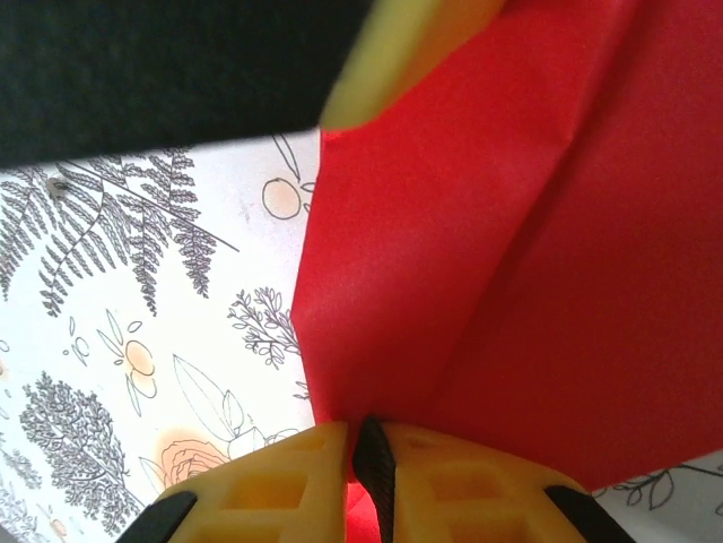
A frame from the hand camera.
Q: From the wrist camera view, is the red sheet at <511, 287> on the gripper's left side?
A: no
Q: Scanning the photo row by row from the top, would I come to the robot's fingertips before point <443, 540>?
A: yes
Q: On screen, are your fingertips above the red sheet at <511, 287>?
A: no
